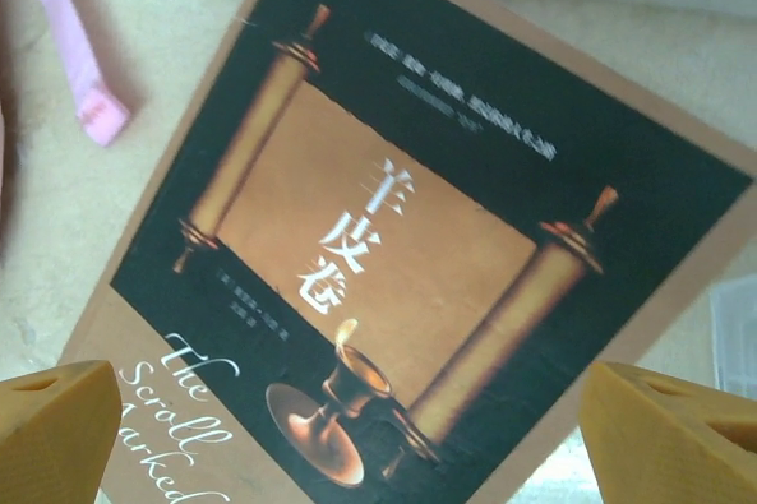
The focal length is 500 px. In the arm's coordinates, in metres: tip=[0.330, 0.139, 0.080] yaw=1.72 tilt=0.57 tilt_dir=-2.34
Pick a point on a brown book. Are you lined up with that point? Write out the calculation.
Brown book: at (387, 248)
Going straight down, the gripper lands at: (417, 334)
Gap right in the picture ≈ -0.009 m
Gap up in the picture ≈ 0.024 m
Picture right, in the arm's axes = (cos(yaw), sin(yaw)) = (cos(1.72), sin(1.72)) = (-0.149, 0.989)
Picture up, in the arm's axes = (-sin(yaw), cos(yaw)) = (-0.989, -0.149)
Move = gap right × picture right + gap up × picture up = -0.009 × (-0.149, 0.989) + 0.024 × (-0.989, -0.149) = (-0.022, -0.012) m
Goal = tip + move = (0.330, 0.139) + (-0.022, -0.012) = (0.308, 0.127) m
Distance to move = √((-0.022)² + (-0.012)²) = 0.025 m
Lined up (within 0.02 m)? 0.025 ≥ 0.02, so no
